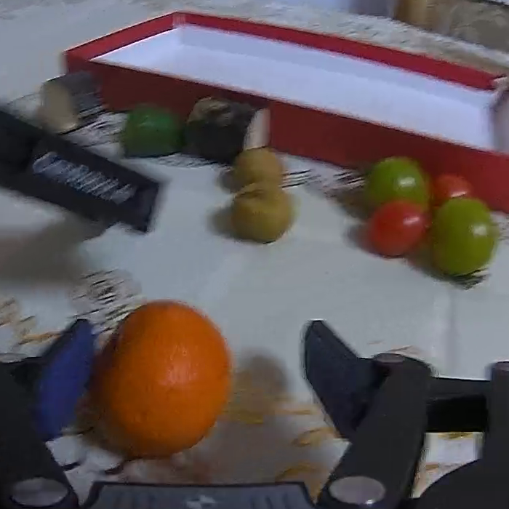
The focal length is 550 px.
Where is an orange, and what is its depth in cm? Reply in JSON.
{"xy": [162, 375], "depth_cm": 11.9}
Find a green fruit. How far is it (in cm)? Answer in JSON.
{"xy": [465, 233], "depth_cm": 21.7}
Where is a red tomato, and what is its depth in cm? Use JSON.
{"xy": [396, 227], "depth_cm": 23.4}
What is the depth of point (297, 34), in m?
0.472
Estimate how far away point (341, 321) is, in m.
0.203
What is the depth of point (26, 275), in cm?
21.3
